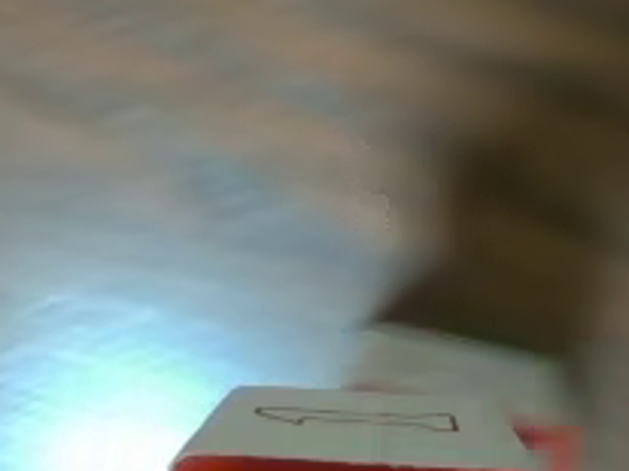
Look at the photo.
Estimate how far from the lens the surface at (542,135) is.
(A) 0.144 m
(B) 1.356 m
(C) 0.643 m
(D) 0.305 m
-> A
From the camera, how far is the surface at (144,223)?
(A) 0.155 m
(B) 0.262 m
(C) 0.441 m
(D) 0.745 m
-> A
Quick one: depth of the surface at (223,335)?
(A) 0.221 m
(B) 0.156 m
(C) 0.314 m
-> B
depth from camera for the surface at (274,1)
(A) 0.046 m
(B) 0.100 m
(C) 0.147 m
(D) 0.068 m
-> C
What's the distance to the surface at (457,110) from the camera position?
(A) 0.146 m
(B) 0.258 m
-> A
Straight-line distance, the surface at (457,110) to the surface at (144,223)?
(A) 0.072 m
(B) 0.051 m
-> B
In this image, is the surface at (344,56) over 0.3 m away from the camera?
(A) No
(B) Yes
-> A
Depth estimate for the surface at (86,439), please.
(A) 0.227 m
(B) 0.162 m
-> B
